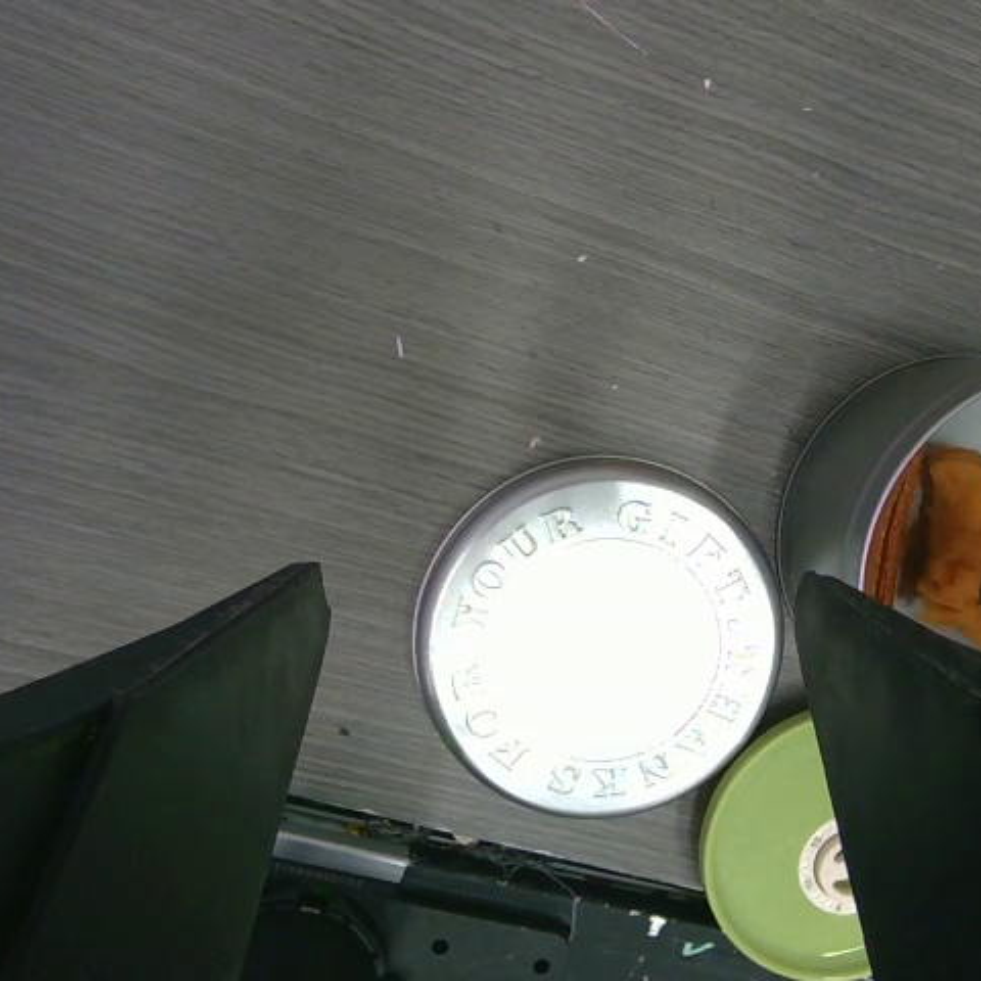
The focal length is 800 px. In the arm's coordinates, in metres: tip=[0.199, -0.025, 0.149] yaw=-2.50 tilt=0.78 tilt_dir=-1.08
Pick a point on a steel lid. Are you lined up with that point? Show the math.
Steel lid: pixel (599, 618)
Spot straight below the gripper: (509, 502)
Error right in the picture ≈ 0.032 m
Error up in the picture ≈ -0.040 m
Picture right, in the arm's axes = (cos(yaw), sin(yaw)) = (cos(-2.50), sin(-2.50)) = (-0.801, -0.598)
Picture up, in the arm's axes = (-sin(yaw), cos(yaw)) = (0.598, -0.801)
Move = error right * picture right + error up * picture up = 0.032 * (-0.801, -0.598) + (-0.040) * (0.598, -0.801) = (-0.050, 0.013) m
Target = tip + move = (0.199, -0.025) + (-0.050, 0.013) = (0.149, -0.012) m
Distance to move = sqrt((-0.050)^2 + 0.013^2) = 0.052 m
Lined up (within 0.02 m)? 0.052 >= 0.02, so no
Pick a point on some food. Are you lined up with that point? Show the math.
Food: pixel (967, 522)
Spot straight below the gripper: (509, 502)
Error right in the picture ≈ 0.155 m
Error up in the picture ≈ -0.005 m
Picture right, in the arm's axes = (cos(yaw), sin(yaw)) = (cos(-2.50), sin(-2.50)) = (-0.801, -0.598)
Picture up, in the arm's axes = (-sin(yaw), cos(yaw)) = (0.598, -0.801)
Move = error right * picture right + error up * picture up = 0.155 * (-0.801, -0.598) + (-0.005) * (0.598, -0.801) = (-0.127, -0.089) m
Target = tip + move = (0.199, -0.025) + (-0.127, -0.089) = (0.072, -0.114) m
Distance to move = sqrt((-0.127)^2 + (-0.089)^2) = 0.155 m
Lined up (within 0.02 m)? 0.155 >= 0.02, so no
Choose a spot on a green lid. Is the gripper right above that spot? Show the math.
Green lid: pixel (777, 883)
Spot straight below the gripper: (509, 502)
Error right in the picture ≈ 0.105 m
Error up in the picture ≈ -0.150 m
Picture right, in the arm's axes = (cos(yaw), sin(yaw)) = (cos(-2.50), sin(-2.50)) = (-0.801, -0.598)
Picture up, in the arm's axes = (-sin(yaw), cos(yaw)) = (0.598, -0.801)
Move = error right * picture right + error up * picture up = 0.105 * (-0.801, -0.598) + (-0.150) * (0.598, -0.801) = (-0.174, 0.057) m
Target = tip + move = (0.199, -0.025) + (-0.174, 0.057) = (0.025, 0.032) m
Distance to move = sqrt((-0.174)^2 + 0.057^2) = 0.183 m
Lined up (within 0.02 m)? 0.183 >= 0.02, so no
